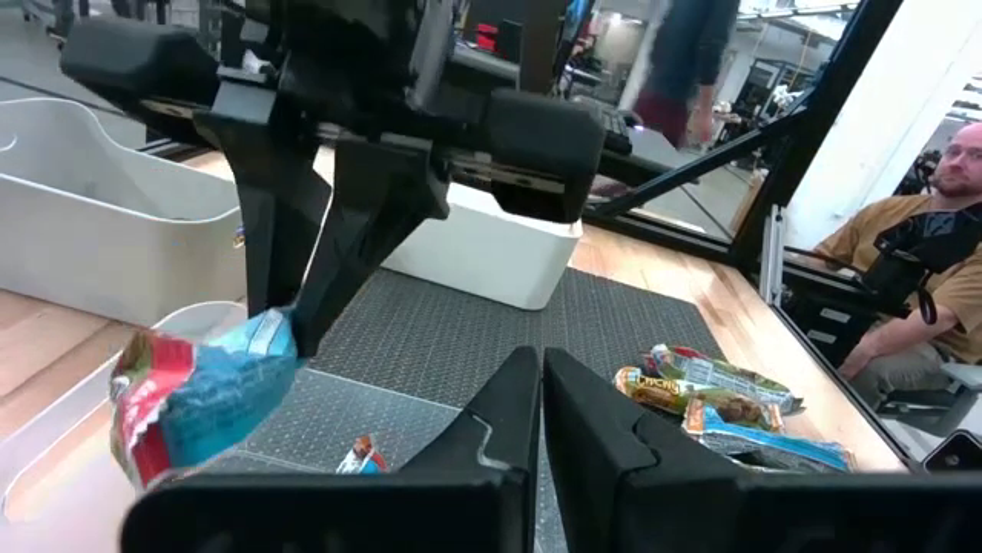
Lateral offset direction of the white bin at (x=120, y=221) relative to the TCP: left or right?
Left, as far as I can tell.
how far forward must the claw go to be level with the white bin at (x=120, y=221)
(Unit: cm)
17.9 centimetres forward.
